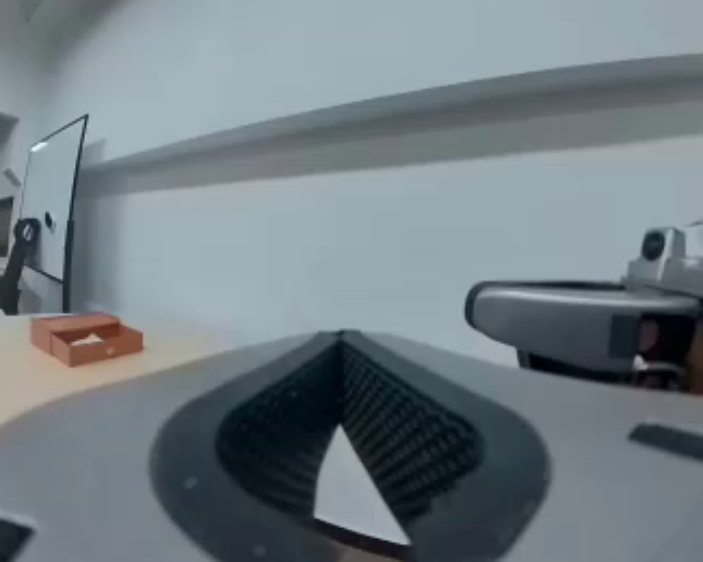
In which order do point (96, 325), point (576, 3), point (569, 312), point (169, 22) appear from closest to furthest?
point (569, 312)
point (576, 3)
point (96, 325)
point (169, 22)

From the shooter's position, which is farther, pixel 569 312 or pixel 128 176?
pixel 128 176

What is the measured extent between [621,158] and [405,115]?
0.620m

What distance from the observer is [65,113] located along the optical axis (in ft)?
5.800

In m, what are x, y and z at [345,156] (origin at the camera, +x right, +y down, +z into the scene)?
(-0.019, -0.395, 0.990)

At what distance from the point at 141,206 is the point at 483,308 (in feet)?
5.998

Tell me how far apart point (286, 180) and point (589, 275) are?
96.9 centimetres

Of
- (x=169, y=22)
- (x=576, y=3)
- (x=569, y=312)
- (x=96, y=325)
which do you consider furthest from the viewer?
(x=169, y=22)

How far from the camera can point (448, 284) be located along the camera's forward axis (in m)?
0.899

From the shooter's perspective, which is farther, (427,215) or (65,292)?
(65,292)

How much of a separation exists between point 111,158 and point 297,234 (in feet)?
3.927

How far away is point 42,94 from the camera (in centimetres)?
216.2

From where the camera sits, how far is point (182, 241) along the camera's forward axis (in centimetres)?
136.2

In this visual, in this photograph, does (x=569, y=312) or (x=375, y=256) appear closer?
(x=569, y=312)

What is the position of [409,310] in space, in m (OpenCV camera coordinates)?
(0.165, 0.086, 0.955)

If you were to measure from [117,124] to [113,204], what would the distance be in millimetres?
504

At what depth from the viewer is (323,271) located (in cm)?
106.3

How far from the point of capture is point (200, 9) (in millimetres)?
1077

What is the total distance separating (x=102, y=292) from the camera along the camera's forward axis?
5.698 feet

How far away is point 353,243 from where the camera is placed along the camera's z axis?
100.8cm

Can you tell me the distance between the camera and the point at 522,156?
772 mm

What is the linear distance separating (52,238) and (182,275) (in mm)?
948

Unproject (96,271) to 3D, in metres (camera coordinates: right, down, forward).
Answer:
(-1.585, 0.035, 1.767)
